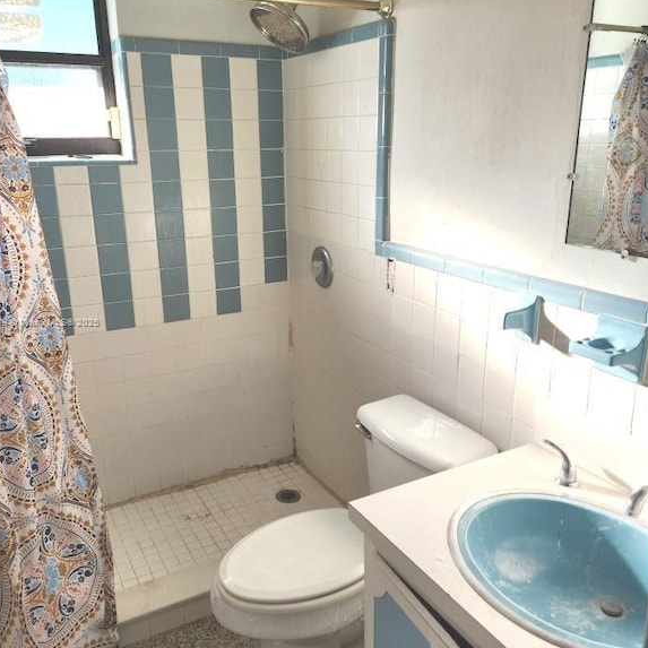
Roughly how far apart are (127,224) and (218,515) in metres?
1.22

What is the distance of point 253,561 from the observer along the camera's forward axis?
166cm

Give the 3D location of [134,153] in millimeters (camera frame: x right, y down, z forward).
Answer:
(-706, -634, 2286)

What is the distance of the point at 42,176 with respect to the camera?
7.10 feet

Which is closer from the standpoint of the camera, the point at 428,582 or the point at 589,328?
the point at 428,582

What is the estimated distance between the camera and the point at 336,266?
7.59 ft

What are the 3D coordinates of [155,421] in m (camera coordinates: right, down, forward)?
(-0.71, 0.41, 2.58)

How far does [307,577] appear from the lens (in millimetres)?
1590

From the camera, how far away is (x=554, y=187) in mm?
1397

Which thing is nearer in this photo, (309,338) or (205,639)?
(205,639)

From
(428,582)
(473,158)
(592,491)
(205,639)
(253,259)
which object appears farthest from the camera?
(253,259)

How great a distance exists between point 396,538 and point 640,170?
2.85ft

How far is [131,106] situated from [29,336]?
1060mm

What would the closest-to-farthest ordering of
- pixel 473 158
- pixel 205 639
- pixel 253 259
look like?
pixel 473 158
pixel 205 639
pixel 253 259

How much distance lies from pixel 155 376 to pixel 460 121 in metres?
1.58

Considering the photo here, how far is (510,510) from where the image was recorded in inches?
50.0

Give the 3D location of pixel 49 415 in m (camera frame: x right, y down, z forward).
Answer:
(-0.72, 0.24, 1.62)

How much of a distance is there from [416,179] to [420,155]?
7 cm

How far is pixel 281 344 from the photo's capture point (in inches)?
109

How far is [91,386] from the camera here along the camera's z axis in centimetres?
241

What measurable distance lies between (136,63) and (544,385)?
5.80ft

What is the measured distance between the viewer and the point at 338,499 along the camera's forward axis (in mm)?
2607

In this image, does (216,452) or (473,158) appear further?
(216,452)
